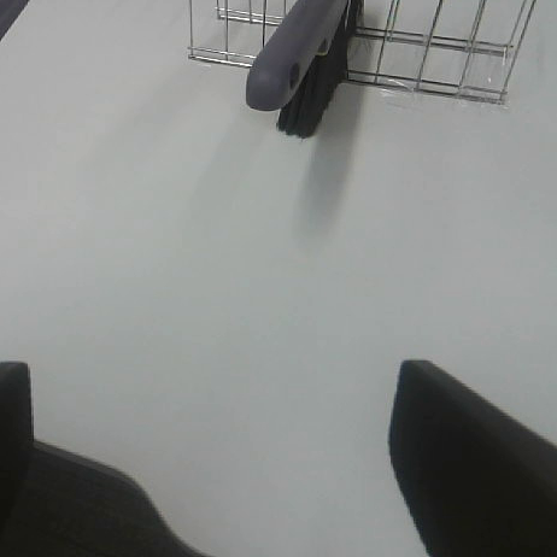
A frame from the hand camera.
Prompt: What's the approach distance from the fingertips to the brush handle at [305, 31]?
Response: 12 inches

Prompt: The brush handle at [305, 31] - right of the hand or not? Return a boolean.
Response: True

